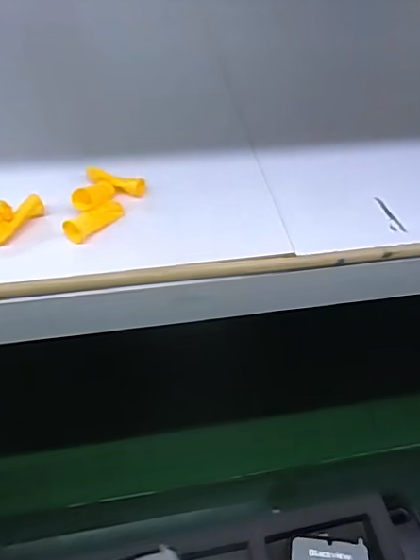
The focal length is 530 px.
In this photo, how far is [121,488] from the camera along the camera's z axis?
0.869 metres

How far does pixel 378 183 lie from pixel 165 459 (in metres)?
0.570

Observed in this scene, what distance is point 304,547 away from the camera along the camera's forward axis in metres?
0.443

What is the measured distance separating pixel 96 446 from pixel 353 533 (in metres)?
0.534

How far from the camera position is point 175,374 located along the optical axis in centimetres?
93.9

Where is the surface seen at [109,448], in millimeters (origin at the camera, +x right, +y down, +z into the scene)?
(-171, 289, 885)

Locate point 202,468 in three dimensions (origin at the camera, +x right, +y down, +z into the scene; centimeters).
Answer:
(-1.5, 33.7, 90.1)

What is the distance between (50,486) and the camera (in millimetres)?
832

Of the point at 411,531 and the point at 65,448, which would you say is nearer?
the point at 411,531

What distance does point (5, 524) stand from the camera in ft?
2.474

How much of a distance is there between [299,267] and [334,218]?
32.4 cm

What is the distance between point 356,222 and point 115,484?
578mm

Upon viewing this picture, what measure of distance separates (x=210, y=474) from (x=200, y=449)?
4.9 centimetres

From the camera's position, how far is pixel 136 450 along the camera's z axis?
2.940ft

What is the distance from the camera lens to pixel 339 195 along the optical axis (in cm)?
79.3

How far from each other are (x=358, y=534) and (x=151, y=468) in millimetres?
512

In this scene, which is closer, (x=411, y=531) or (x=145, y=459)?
(x=411, y=531)

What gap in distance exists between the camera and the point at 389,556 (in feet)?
1.395

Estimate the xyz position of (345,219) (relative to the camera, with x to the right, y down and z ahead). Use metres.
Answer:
(0.200, -0.085, 0.782)

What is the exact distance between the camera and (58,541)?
658 mm
